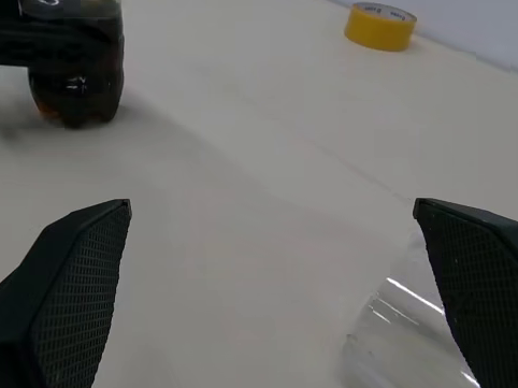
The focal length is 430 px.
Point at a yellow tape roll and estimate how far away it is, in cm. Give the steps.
Location: (380, 25)
Edges: (348, 18), (411, 35)
Size in the image = sqrt((411 - 348)^2 + (35 - 18)^2) = 65 px
Physical size ≈ 8.2 cm
Depth = focal length * physical size / size in the image = 430 * 8.2 / 65 = 54.2 cm
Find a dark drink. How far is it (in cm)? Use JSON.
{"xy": [96, 95], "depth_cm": 29.6}
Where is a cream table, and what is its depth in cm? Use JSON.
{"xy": [246, 129], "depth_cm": 34.3}
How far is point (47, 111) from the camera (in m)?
0.305
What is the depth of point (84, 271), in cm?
7.4
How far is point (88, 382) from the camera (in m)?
0.074
